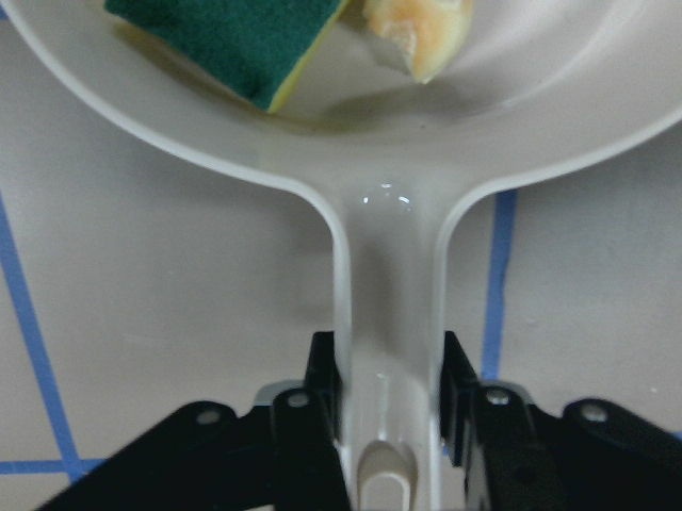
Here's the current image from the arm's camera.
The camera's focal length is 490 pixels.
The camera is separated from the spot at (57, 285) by 0.242 metres.
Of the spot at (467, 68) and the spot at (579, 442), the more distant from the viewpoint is the spot at (467, 68).
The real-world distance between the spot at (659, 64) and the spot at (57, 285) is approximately 0.262 metres.
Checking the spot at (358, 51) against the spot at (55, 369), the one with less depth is the spot at (358, 51).
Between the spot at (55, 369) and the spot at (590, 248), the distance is 0.277 metres.
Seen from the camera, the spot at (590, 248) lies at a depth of 0.241 metres.
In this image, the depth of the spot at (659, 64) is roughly 0.140 metres.
